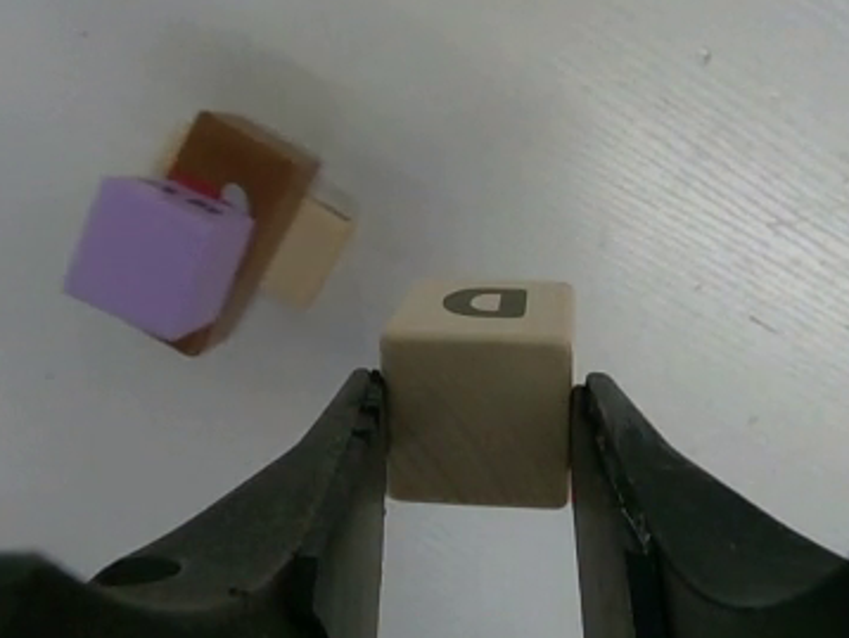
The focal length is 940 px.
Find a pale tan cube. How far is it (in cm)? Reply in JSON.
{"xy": [318, 245], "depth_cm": 27.4}
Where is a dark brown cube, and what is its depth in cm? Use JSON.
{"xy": [262, 160], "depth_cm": 24.3}
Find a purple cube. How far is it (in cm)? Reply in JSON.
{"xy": [155, 259], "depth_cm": 21.5}
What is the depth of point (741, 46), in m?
0.277
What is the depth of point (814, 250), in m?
0.281
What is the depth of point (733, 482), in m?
0.287
